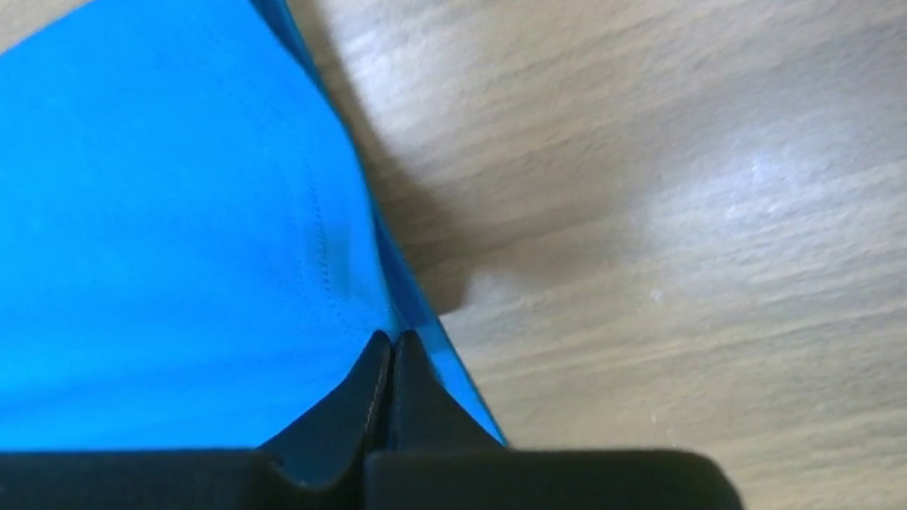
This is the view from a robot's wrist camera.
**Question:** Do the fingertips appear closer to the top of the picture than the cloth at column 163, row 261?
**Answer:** No.

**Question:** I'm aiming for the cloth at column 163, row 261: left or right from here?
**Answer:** Relative to the gripper, the cloth at column 163, row 261 is on the left.

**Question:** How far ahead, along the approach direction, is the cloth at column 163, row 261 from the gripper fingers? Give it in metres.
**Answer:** Along where the gripper points, the separation between its tips and the cloth at column 163, row 261 is 0.040 metres.

